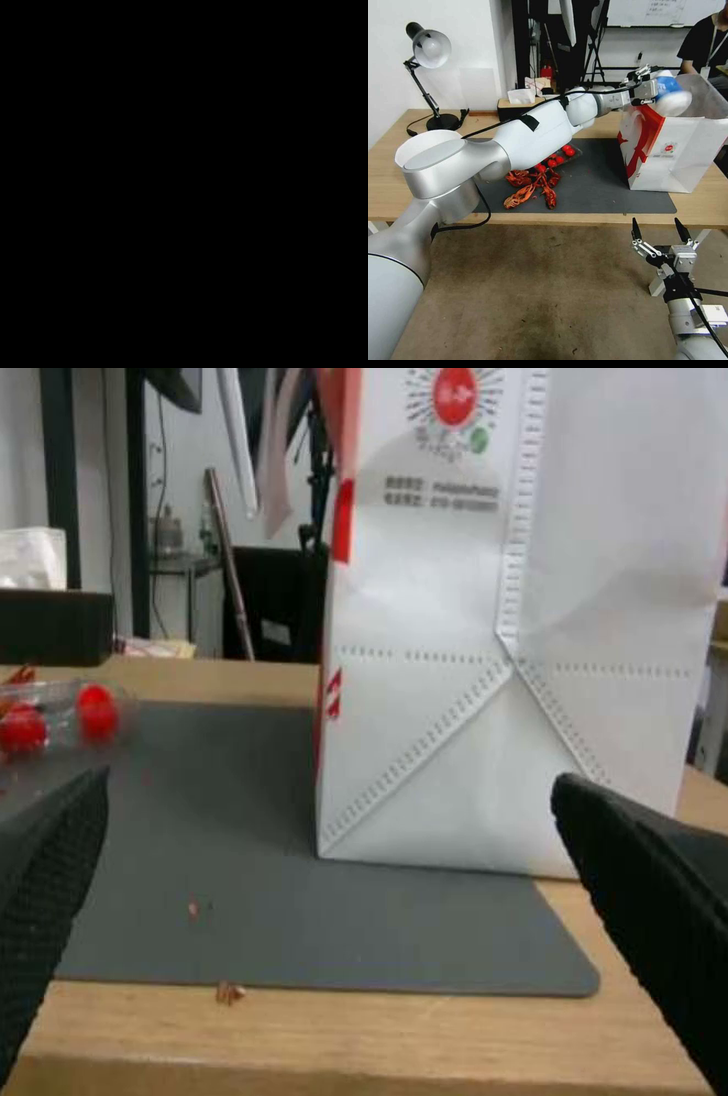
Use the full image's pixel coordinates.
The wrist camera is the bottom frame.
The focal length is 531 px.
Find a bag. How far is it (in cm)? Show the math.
Position in the image: (524, 639)
Edges: (326, 595), (711, 625)
Size in pixels = √((711 − 326)² + (625 − 595)²) = 386 px
Physical size ≈ 19.6 cm
Distance from the camera = focal length × physical size / size in pixels = 531 × 19.6 / 386 = 27.0 cm
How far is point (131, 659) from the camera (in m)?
0.80
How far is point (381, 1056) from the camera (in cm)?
19.3
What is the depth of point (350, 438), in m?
0.26
